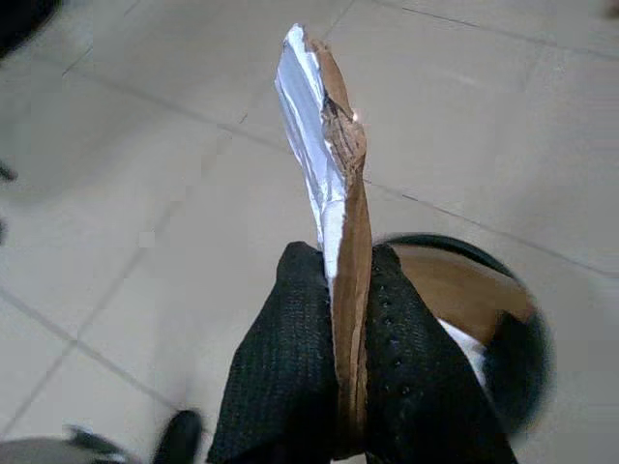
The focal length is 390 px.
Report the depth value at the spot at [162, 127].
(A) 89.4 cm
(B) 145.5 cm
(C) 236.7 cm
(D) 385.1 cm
(A) 89.4 cm
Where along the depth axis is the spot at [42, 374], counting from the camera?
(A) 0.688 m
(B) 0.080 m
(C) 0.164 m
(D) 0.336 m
(A) 0.688 m
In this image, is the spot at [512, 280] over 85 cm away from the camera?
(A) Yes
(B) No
(B) No
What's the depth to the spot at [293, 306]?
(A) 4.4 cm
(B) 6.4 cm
(B) 6.4 cm
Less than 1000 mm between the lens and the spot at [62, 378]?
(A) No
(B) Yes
(B) Yes
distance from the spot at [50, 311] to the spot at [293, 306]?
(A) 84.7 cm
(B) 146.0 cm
(A) 84.7 cm
